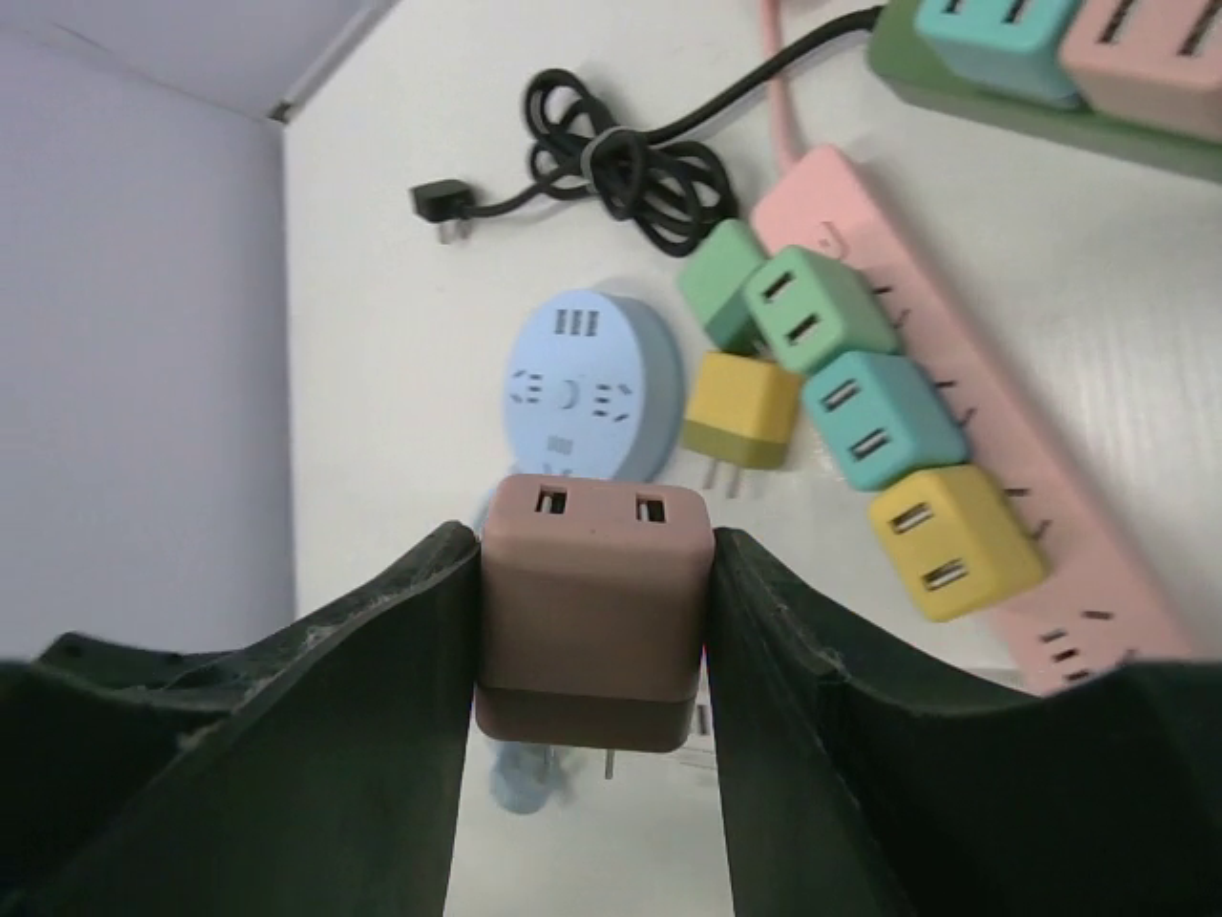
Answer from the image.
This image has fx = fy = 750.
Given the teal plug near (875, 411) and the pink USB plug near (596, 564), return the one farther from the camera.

My answer is the teal plug.

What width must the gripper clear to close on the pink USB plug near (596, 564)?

Best guess: 4 centimetres.

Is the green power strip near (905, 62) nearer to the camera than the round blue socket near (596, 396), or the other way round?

The green power strip is closer.

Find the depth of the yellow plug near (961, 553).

Depth: 20 centimetres.

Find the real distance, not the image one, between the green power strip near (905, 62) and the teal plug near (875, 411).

Roughly 14 centimetres.

